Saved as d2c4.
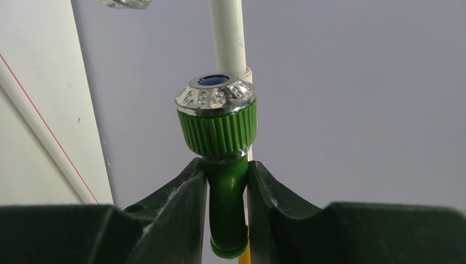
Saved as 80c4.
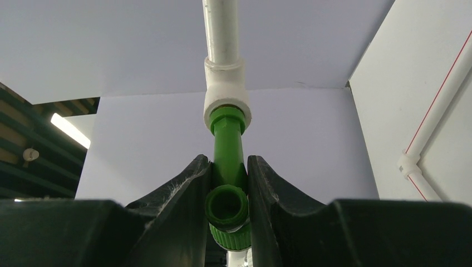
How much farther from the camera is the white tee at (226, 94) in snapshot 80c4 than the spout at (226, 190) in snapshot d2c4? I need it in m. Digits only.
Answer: 0.059
